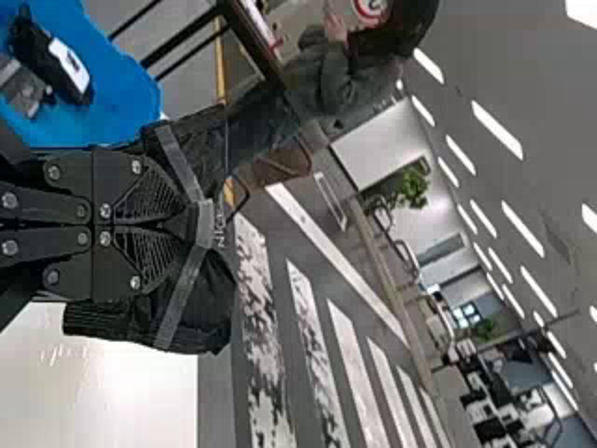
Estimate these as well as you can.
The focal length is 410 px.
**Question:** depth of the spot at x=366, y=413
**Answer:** 3277 mm.

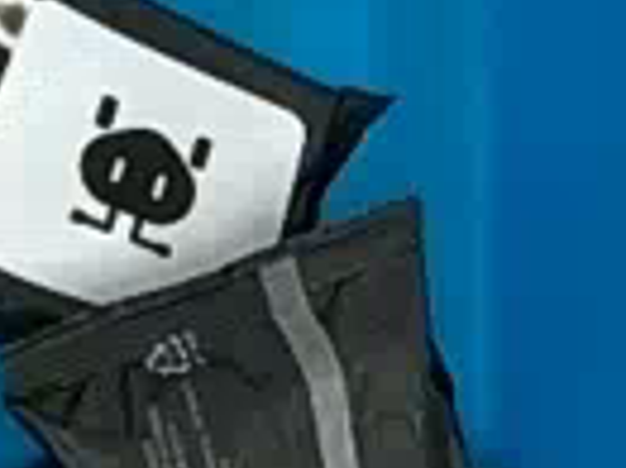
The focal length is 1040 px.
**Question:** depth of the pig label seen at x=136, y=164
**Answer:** 211 mm.

